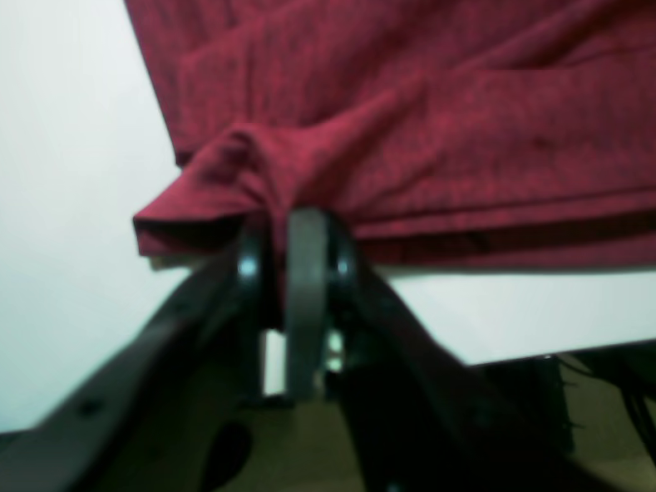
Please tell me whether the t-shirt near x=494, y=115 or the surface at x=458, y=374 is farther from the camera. The t-shirt near x=494, y=115.
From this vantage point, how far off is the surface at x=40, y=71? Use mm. 151 millimeters.
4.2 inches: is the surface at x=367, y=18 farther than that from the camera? Yes.
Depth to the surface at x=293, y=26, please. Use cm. 14.2 centimeters.
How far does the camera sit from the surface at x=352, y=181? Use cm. 13.7 centimeters.
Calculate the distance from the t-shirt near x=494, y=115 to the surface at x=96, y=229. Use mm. 136 millimeters.
